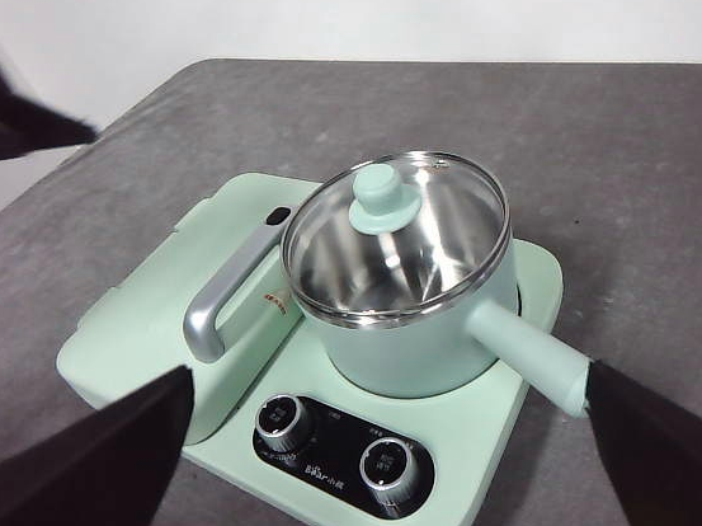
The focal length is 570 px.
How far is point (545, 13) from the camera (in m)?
0.722
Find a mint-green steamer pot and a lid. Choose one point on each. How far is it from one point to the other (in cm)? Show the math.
Mint-green steamer pot: pixel (397, 256), depth ≈ 37.1 cm
Lid: pixel (406, 230), depth ≈ 36.7 cm
Offset in the image plane ≈ 1.7 cm
Depth offset = 37.1 - 36.7 = 0.4 cm
Total distance = √(offset in the image plane² + depth offset²) = √(1.7² + 0.4²) = 1.7 cm
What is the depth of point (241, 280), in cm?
42.2
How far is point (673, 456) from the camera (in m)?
0.089
